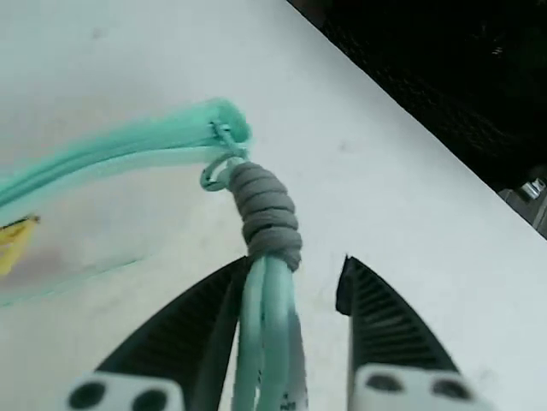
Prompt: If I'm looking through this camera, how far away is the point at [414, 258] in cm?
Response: 39.9 centimetres

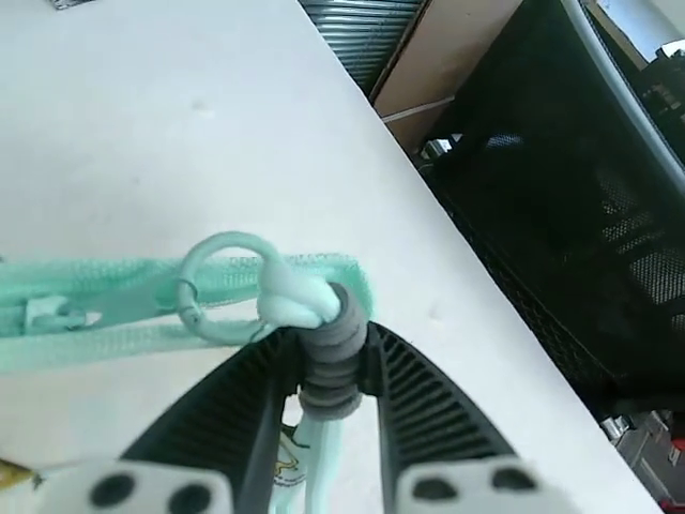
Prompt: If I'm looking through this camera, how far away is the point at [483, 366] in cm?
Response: 43.4 centimetres

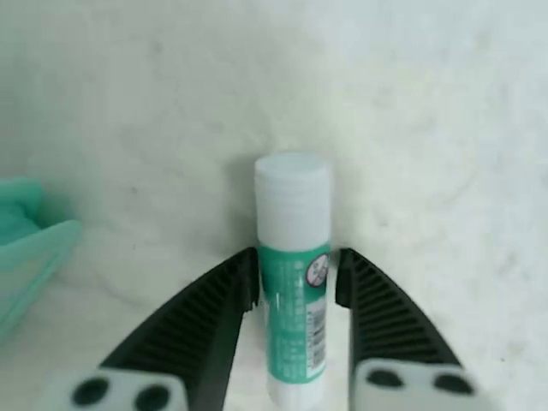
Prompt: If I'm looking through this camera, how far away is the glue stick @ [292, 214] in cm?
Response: 11.5 centimetres

